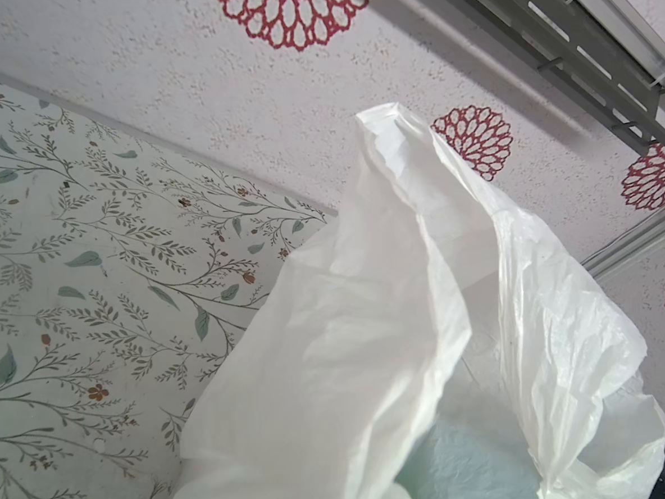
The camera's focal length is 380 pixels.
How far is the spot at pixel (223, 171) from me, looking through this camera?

Looking through the camera, the spot at pixel (223, 171) is about 56.9 centimeters away.

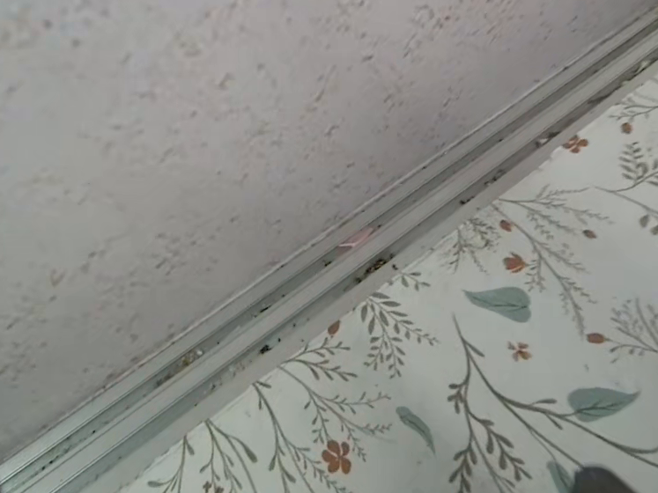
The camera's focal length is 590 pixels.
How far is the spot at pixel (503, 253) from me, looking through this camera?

Looking through the camera, the spot at pixel (503, 253) is about 33.6 centimeters away.

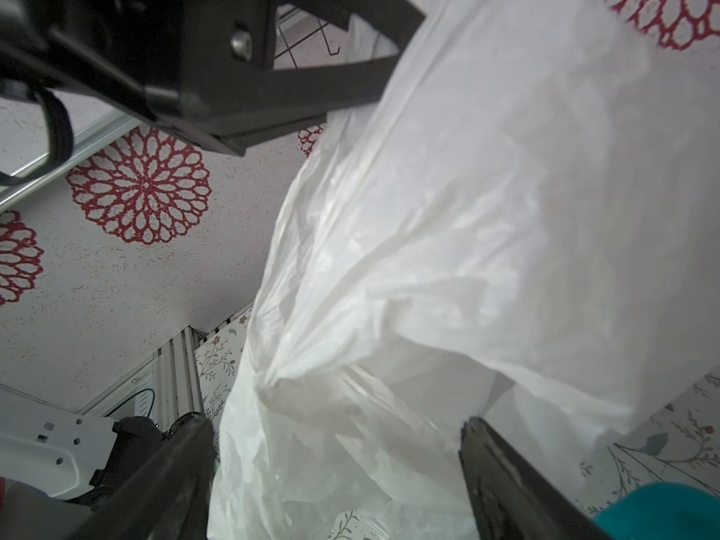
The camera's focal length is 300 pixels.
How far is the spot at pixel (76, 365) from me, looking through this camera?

Looking through the camera, the spot at pixel (76, 365) is about 56.0 centimeters away.

